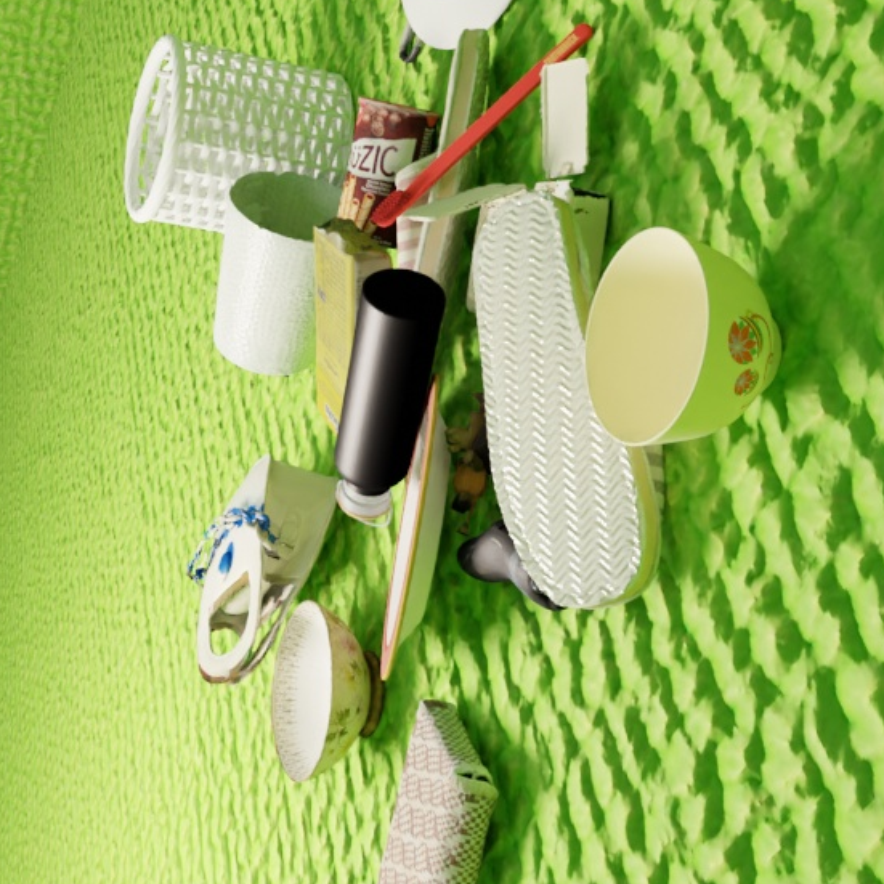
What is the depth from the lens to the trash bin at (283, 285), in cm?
141.7
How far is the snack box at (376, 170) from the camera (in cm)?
126.8
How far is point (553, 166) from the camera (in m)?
0.976
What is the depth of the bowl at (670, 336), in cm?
80.0
